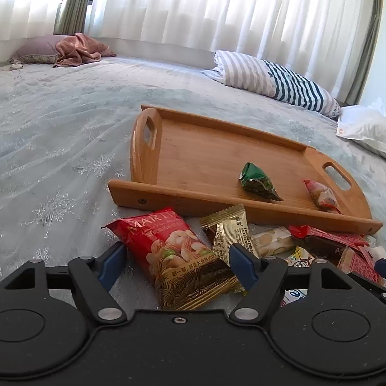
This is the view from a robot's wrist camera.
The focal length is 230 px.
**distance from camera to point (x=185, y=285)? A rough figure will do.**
It's about 5 inches away.

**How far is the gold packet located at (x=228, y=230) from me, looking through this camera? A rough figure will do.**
Its depth is about 7 inches.

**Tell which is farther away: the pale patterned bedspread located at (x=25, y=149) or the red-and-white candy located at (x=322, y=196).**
Farther: the red-and-white candy

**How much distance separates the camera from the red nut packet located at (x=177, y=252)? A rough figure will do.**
Roughly 6 inches from the viewpoint.

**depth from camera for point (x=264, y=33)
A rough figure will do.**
53 inches.

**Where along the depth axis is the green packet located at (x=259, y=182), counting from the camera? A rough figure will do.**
Its depth is about 10 inches.

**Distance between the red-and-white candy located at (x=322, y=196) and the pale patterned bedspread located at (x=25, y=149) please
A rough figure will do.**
15 inches or so.

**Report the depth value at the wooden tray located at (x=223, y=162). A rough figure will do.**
12 inches from the camera.

